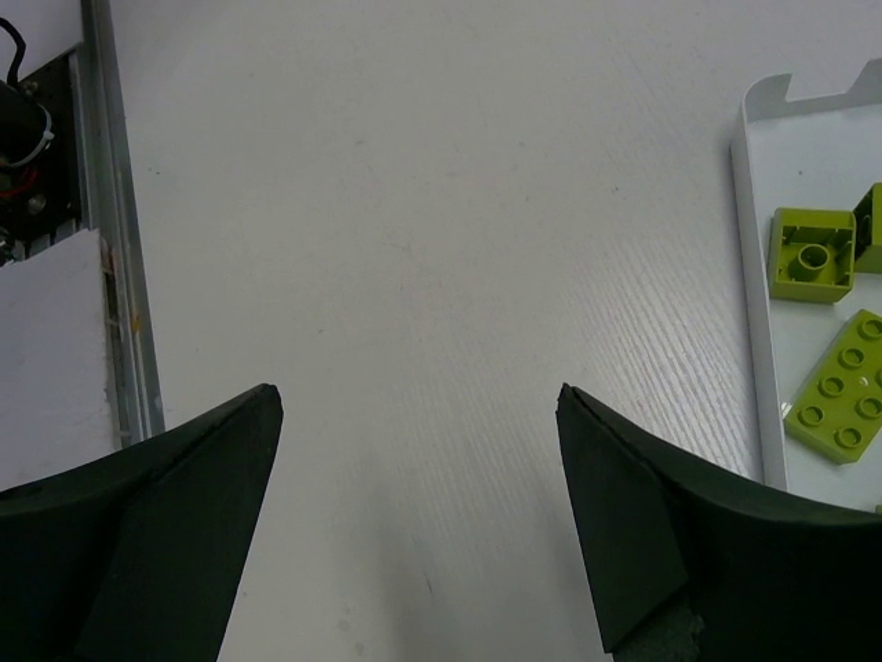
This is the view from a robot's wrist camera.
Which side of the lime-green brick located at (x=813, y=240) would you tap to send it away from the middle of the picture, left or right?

left

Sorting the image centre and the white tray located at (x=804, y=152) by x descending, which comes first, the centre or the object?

the object

